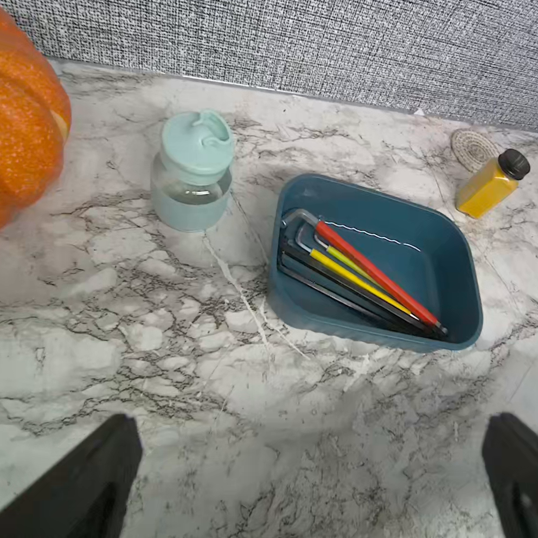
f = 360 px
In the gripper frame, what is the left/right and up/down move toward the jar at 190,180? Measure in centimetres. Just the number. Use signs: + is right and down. -10.2, 2.9
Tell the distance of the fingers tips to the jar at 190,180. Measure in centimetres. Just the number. 27.0
